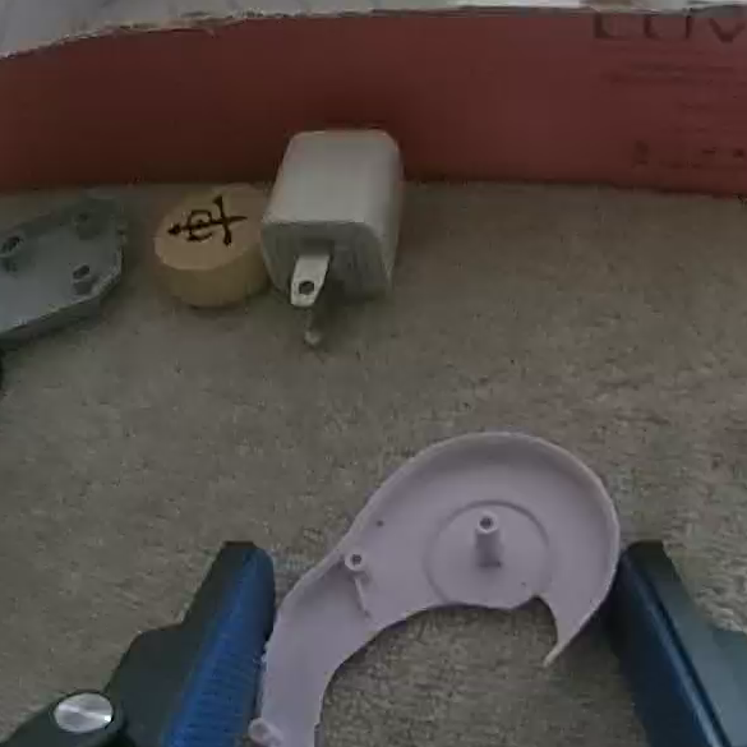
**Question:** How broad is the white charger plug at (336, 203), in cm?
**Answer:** 2.7

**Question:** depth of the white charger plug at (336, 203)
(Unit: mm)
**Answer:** 152

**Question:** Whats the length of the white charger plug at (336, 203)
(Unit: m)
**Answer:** 0.046

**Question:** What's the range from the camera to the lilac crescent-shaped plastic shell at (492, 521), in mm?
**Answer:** 125

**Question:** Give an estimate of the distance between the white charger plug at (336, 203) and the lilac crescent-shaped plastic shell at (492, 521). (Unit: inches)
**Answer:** 2.7

